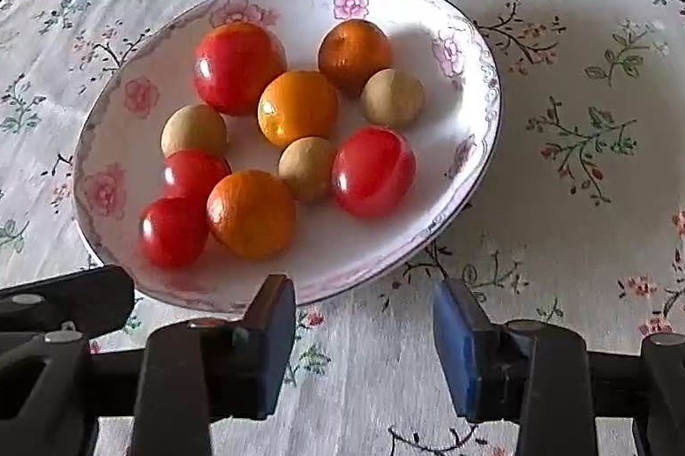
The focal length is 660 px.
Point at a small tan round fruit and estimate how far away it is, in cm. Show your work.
Position in the image: (304, 162)
Opposite edges: (301, 200), (309, 137)
Size in the image = √((309 − 301)² + (200 − 137)²) = 64 px
Physical size ≈ 2.5 cm
Depth = focal length × physical size / size in the image = 660 × 2.5 / 64 = 25.8 cm
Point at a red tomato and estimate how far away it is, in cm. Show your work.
Position in the image: (372, 167)
Opposite edges: (373, 126), (373, 217)
Size in the image = 217 − 126 = 91 px
Physical size ≈ 3.4 cm
Depth = focal length × physical size / size in the image = 660 × 3.4 / 91 = 24.7 cm
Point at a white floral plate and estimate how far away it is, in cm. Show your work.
Position in the image: (338, 250)
Opposite edges: (77, 218), (494, 65)
Size in the image = √((494 − 77)² + (218 − 65)²) = 444 px
Physical size ≈ 18.1 cm
Depth = focal length × physical size / size in the image = 660 × 18.1 / 444 = 26.9 cm
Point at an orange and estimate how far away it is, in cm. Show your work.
Position in the image: (250, 206)
Opposite edges: (251, 169), (251, 259)
Size in the image = 259 − 169 = 90 px
Physical size ≈ 3.4 cm
Depth = focal length × physical size / size in the image = 660 × 3.4 / 90 = 24.9 cm
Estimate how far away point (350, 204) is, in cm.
24.6
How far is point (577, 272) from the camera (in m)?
0.230
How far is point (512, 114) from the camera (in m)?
0.284
